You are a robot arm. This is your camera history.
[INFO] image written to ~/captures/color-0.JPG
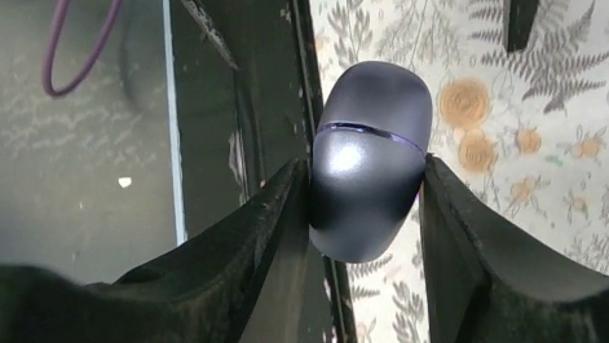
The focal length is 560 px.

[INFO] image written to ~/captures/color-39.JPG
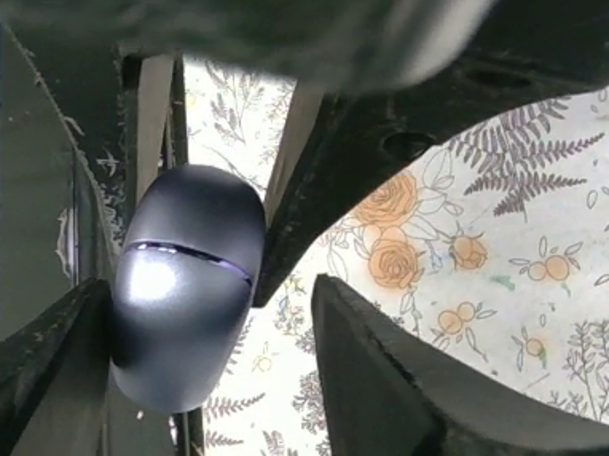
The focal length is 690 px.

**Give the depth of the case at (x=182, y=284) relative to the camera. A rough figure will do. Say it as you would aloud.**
thirteen centimetres

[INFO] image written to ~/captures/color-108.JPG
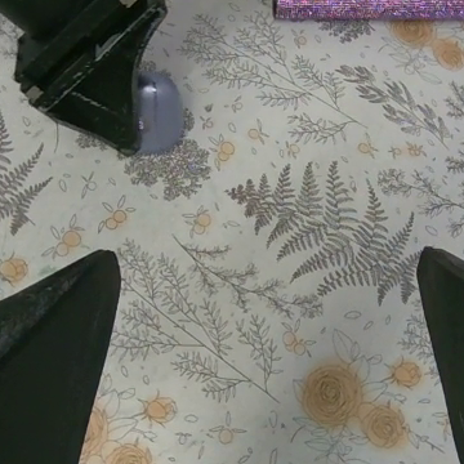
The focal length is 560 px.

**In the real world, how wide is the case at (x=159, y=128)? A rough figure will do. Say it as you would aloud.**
three centimetres

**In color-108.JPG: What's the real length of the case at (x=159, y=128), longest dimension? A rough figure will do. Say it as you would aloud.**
six centimetres

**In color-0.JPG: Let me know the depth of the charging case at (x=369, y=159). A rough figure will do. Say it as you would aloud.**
thirteen centimetres

